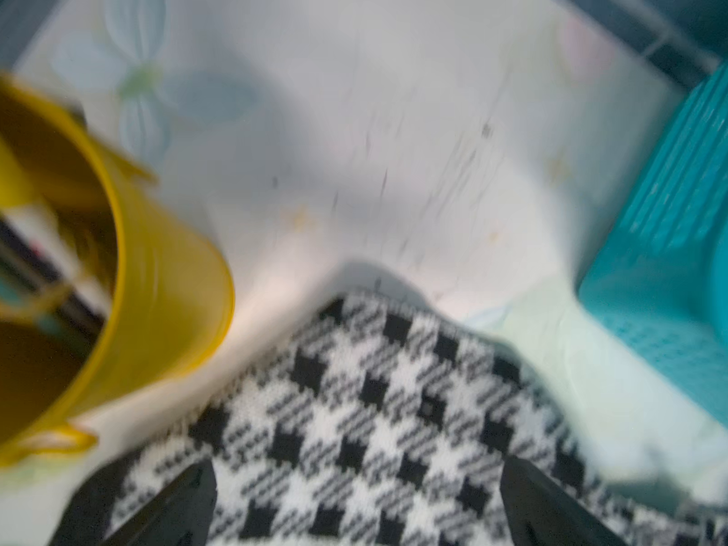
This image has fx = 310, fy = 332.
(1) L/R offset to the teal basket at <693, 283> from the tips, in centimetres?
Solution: right 15.1
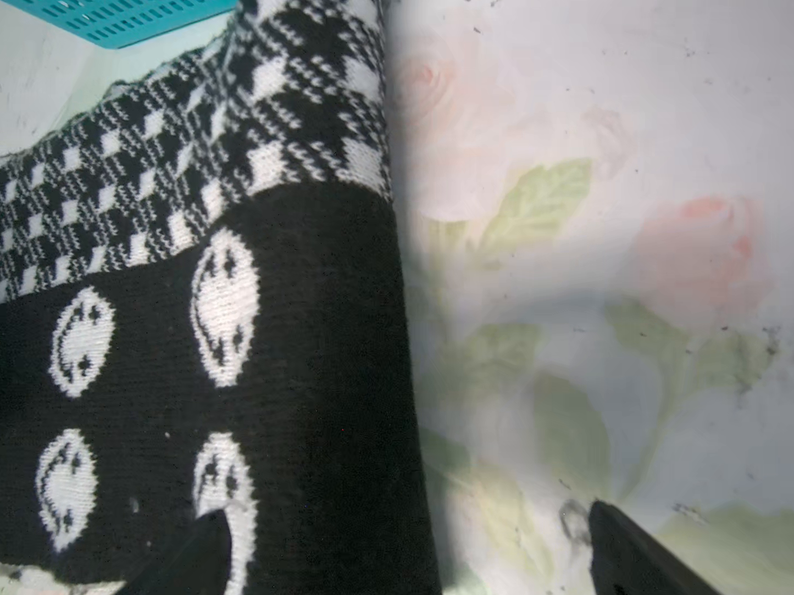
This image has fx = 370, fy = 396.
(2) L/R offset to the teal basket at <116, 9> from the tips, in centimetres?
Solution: left 20.2
